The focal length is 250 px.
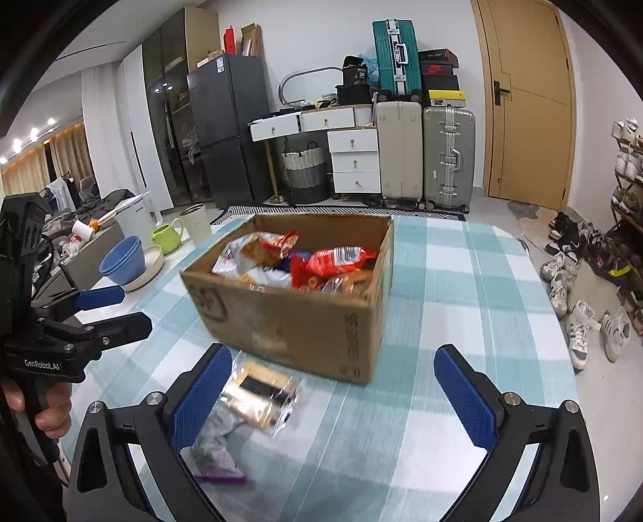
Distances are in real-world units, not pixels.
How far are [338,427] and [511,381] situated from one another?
209 millimetres

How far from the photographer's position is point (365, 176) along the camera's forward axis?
82.62 inches

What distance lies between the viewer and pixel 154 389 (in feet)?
0.830

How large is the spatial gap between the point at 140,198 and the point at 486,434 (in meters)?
1.266

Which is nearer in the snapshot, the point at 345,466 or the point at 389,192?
the point at 345,466

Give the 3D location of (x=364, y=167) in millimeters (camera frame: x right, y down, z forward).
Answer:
(284, -985, 2042)

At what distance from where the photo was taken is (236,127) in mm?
2121

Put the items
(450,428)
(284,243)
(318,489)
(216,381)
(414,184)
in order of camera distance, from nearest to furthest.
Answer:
(216,381) → (318,489) → (450,428) → (284,243) → (414,184)

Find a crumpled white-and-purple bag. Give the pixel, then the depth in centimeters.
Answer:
(217, 454), 19.0 centimeters

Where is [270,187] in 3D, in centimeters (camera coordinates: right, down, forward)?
(-77.1, -111.4, 284.5)

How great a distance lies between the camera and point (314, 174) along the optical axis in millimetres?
2298

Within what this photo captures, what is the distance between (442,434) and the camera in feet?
0.627

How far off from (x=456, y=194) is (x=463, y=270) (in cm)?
185.7

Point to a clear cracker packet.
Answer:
(261,394)

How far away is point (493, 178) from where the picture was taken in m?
2.415

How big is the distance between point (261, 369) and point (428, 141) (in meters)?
2.079

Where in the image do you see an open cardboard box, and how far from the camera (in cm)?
[290, 317], 21.1 cm

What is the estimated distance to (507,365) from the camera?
235 millimetres

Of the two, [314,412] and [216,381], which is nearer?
[216,381]

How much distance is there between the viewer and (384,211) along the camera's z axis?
6.768ft
